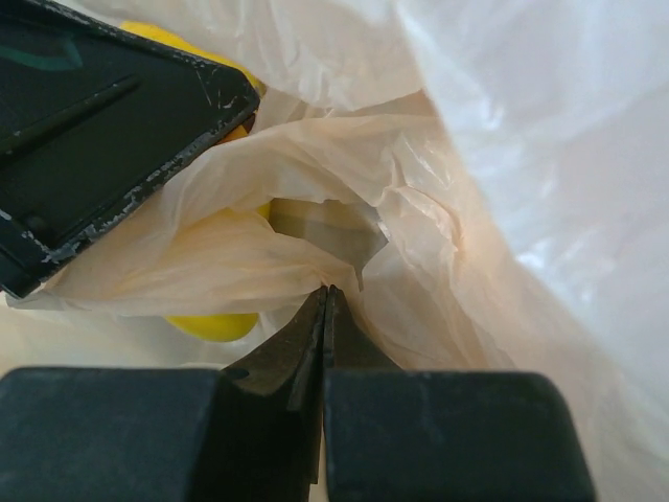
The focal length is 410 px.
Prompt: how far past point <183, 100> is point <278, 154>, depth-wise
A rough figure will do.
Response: Approximately 1 inch.

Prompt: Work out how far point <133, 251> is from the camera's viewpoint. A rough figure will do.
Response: About 5 inches from the camera.

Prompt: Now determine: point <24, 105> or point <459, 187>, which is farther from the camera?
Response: Point <459, 187> is further.

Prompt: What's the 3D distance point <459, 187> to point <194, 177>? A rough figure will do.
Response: I'd say 3 inches.

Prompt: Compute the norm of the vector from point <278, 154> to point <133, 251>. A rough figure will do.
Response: I get 2 inches.

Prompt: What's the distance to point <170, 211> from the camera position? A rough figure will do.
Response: Maybe 5 inches.

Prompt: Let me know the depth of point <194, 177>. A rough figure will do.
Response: Depth: 5 inches.

